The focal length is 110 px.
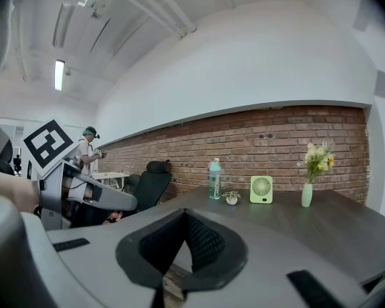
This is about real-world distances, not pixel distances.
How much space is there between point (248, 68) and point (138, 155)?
5.868 ft

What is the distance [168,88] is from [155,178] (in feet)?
3.475

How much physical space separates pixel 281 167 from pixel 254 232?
2.154 feet

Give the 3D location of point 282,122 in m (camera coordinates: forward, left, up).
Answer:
(0.718, -0.728, 0.258)

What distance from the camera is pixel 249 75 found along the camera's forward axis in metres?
0.727

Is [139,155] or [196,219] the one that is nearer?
[196,219]

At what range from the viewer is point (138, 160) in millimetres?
1620

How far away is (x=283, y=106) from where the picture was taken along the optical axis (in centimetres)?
67.5

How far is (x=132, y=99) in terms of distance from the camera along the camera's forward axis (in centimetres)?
160.0

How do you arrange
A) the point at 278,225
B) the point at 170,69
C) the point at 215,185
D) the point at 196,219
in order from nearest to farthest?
the point at 196,219, the point at 278,225, the point at 215,185, the point at 170,69

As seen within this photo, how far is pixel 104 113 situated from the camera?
2451mm

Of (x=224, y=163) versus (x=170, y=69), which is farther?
(x=170, y=69)

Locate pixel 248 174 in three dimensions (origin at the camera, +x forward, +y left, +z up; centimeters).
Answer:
(84.1, -46.7, -17.1)

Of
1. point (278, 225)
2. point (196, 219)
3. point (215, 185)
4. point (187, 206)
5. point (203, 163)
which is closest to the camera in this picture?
point (196, 219)

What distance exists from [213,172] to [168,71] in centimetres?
135.4

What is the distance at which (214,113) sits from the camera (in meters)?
0.917

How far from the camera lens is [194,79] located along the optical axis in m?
0.989

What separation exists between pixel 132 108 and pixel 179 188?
1.468m

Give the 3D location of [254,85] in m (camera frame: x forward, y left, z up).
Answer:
(0.711, -0.490, 0.536)

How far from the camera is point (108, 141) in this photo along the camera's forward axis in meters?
2.098

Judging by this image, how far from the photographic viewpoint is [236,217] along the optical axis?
0.431 metres

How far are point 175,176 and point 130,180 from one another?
926 mm

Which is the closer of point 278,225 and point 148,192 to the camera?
point 278,225
